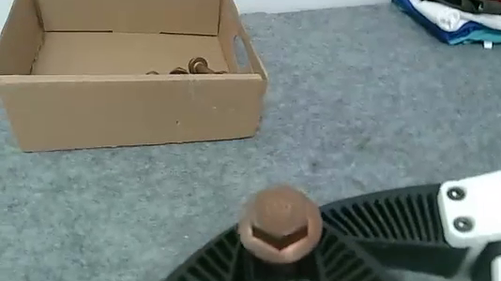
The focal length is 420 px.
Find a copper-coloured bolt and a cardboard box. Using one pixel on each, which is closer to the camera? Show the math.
Copper-coloured bolt: pixel (280, 227), depth ≈ 10.3 cm
Cardboard box: pixel (86, 32), depth ≈ 45.0 cm
Depths: 10.3 < 45.0
Closer to the camera: copper-coloured bolt
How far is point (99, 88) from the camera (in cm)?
30.3
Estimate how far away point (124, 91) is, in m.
0.311
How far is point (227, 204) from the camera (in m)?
0.330
